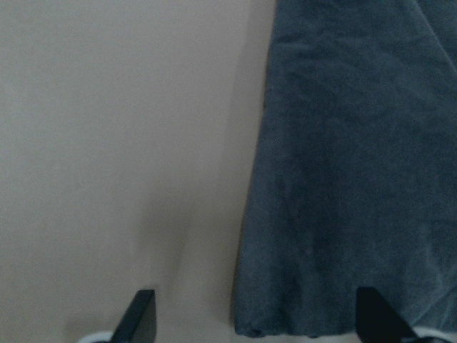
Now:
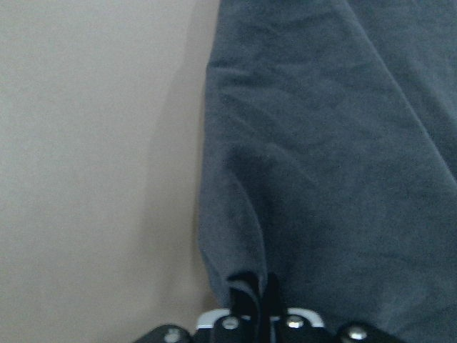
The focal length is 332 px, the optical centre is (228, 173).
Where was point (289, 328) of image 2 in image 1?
out of view
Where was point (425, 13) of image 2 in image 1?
out of view
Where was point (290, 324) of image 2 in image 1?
out of view
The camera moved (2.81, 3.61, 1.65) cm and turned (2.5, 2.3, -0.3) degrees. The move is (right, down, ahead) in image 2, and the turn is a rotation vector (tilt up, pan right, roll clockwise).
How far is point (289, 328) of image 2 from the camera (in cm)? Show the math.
Match in image 1: out of view, so can't triangulate
Depth by eye ≈ 10.7 cm
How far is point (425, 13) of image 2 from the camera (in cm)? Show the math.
Match in image 1: out of view, so can't triangulate
Depth by eye ≈ 23.9 cm
